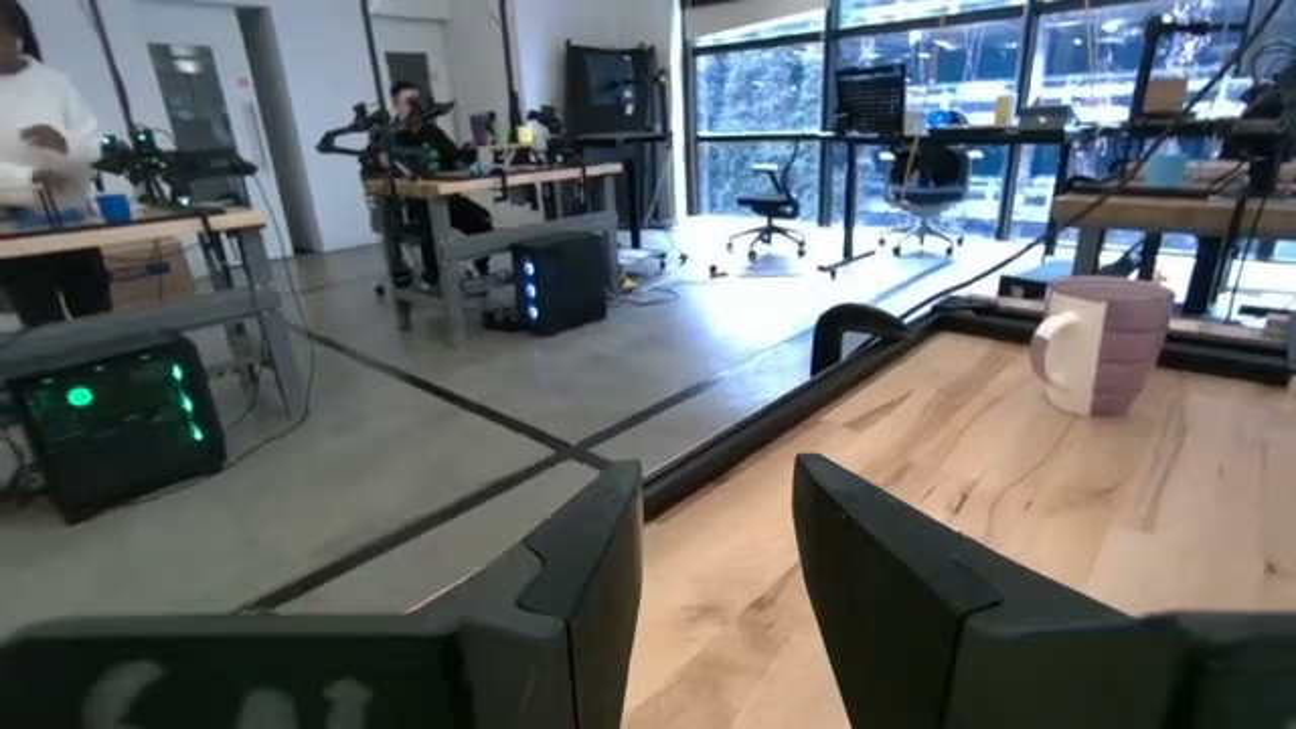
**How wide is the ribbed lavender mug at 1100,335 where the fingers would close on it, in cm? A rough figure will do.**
9 cm

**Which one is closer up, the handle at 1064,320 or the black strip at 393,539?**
the handle

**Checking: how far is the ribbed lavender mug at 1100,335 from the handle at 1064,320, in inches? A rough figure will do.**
1 in

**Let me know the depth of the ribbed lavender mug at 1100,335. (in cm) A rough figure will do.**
51 cm

